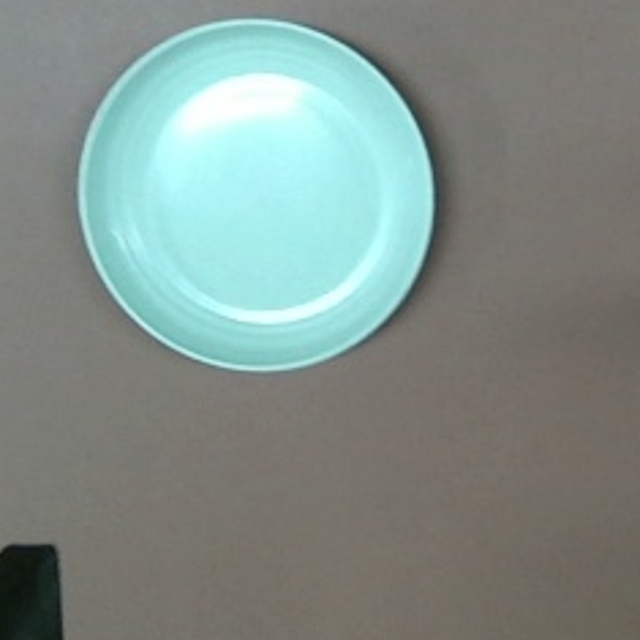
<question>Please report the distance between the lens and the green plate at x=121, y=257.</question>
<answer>0.607 metres.</answer>
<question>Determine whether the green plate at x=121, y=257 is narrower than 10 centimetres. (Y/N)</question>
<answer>N.</answer>
